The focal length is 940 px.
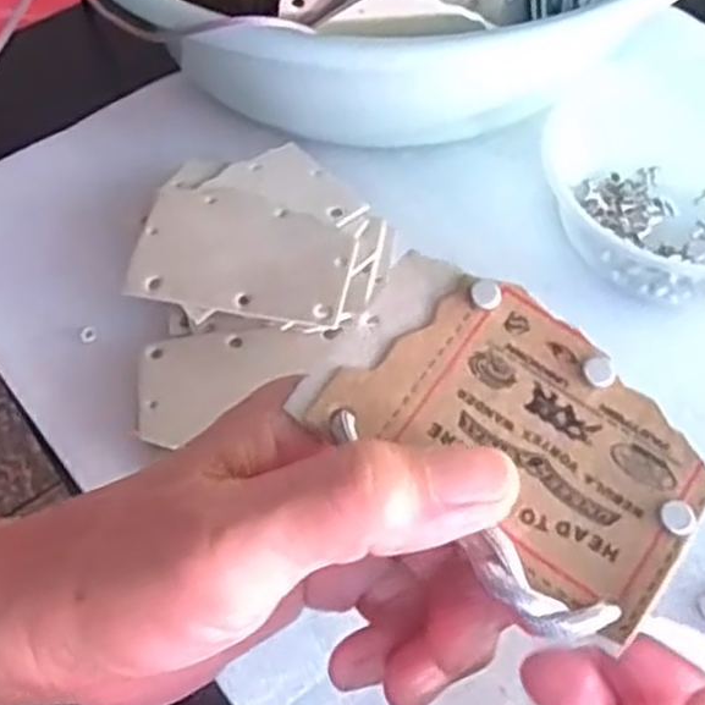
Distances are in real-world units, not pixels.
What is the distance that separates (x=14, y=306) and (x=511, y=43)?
0.738ft

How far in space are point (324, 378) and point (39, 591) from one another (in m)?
0.077

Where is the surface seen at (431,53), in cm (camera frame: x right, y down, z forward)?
(2.8, -10.6, 32.3)

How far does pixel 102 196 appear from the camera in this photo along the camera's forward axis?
0.414m

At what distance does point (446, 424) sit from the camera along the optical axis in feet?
0.697

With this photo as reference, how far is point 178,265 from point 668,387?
19.0 cm

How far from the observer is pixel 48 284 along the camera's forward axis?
0.390m

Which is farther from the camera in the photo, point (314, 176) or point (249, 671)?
point (314, 176)

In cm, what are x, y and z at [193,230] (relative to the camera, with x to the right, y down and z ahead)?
(-6.4, -5.0, 37.1)

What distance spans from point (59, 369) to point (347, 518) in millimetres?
213

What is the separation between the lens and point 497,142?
16.42 inches

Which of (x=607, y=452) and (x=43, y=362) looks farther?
(x=43, y=362)

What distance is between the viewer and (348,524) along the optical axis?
186 mm

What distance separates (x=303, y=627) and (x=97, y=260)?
17.6cm

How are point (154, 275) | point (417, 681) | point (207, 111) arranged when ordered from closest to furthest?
1. point (417, 681)
2. point (154, 275)
3. point (207, 111)

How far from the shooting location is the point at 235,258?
0.363m

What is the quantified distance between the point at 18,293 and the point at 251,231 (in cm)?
10.5

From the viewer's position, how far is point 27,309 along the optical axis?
383 millimetres

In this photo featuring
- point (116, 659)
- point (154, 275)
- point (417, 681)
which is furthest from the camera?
point (154, 275)

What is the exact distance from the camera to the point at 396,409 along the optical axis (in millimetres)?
212

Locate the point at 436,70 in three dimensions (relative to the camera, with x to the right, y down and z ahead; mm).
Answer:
(31, -103, 335)

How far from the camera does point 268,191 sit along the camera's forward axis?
1.260 feet

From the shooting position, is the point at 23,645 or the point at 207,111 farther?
the point at 207,111
